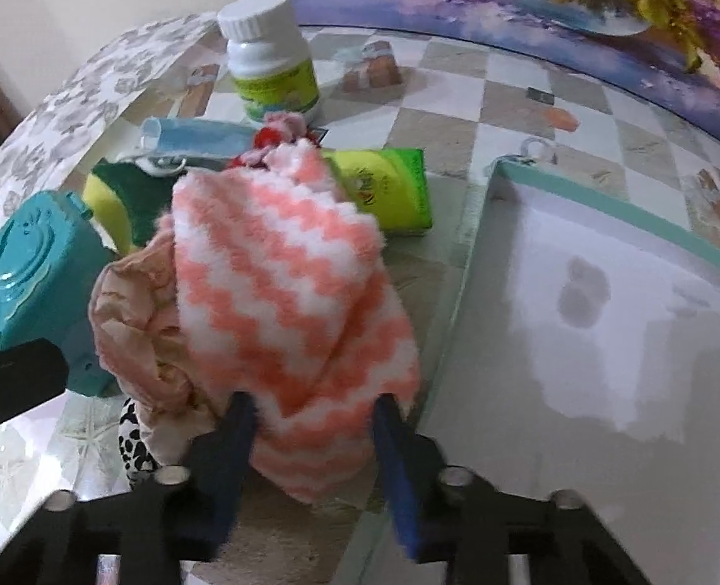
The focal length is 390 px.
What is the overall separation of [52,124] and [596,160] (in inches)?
23.09

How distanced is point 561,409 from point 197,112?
1.143 ft

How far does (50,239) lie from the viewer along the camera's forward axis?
12.6 centimetres

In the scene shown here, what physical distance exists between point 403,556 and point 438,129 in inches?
10.37

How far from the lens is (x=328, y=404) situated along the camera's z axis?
12.0 centimetres

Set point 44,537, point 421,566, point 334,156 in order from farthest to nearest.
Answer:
point 334,156 → point 421,566 → point 44,537

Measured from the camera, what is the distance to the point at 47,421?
0.565 feet

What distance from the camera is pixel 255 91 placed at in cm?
23.0

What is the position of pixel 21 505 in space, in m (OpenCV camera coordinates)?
(-0.205, 0.135, 0.143)

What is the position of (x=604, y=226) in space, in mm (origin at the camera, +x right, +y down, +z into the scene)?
(152, -40, 202)

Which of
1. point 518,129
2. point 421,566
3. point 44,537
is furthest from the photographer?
point 518,129

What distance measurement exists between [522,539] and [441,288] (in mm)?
147

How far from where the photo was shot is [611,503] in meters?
0.138

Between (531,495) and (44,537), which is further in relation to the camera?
(531,495)

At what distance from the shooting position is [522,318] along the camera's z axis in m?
0.187

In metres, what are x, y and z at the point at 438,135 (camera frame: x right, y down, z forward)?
(0.058, -0.110, 0.257)

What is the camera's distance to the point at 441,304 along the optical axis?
197 mm

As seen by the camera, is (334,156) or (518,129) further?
(518,129)

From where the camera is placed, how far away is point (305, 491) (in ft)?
0.409

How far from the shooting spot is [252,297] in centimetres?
12.0

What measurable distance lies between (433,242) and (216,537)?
185mm

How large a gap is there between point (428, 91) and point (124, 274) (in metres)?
0.268

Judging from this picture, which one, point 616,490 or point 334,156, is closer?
point 616,490
